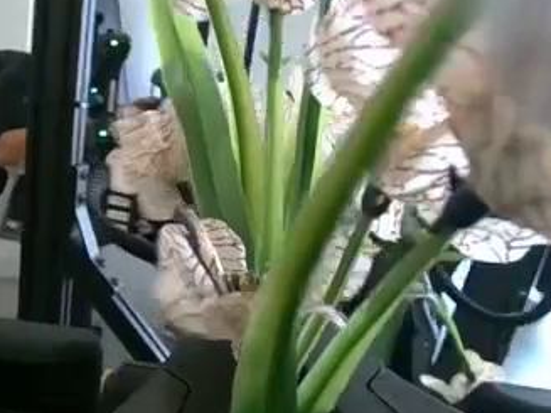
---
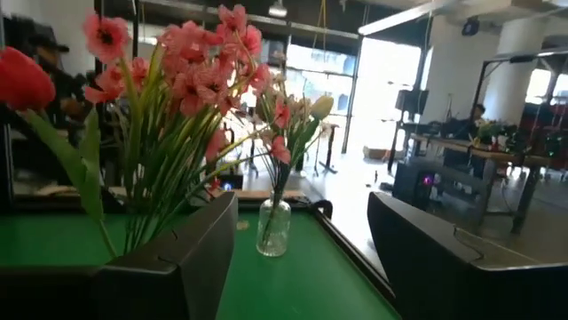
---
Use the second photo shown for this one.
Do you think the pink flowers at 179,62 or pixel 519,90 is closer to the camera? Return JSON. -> {"estimate": "pink flowers at 179,62"}
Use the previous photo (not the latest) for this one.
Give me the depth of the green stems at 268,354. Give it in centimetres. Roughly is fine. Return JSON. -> {"estimate_cm": 7}
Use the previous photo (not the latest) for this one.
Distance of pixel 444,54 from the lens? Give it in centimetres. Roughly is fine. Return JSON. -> {"estimate_cm": 7}
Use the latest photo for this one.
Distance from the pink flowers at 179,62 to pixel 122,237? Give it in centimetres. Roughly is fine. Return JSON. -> {"estimate_cm": 52}
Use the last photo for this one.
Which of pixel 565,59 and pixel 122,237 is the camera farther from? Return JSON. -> {"estimate": "pixel 565,59"}
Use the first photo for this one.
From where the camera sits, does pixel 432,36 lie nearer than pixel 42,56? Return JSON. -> {"estimate": true}
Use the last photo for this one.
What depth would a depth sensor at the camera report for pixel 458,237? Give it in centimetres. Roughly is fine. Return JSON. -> {"estimate_cm": 7}
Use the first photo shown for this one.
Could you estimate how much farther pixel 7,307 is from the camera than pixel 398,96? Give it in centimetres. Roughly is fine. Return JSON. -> {"estimate_cm": 223}
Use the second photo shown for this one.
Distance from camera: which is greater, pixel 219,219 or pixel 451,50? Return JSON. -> {"estimate": "pixel 451,50"}
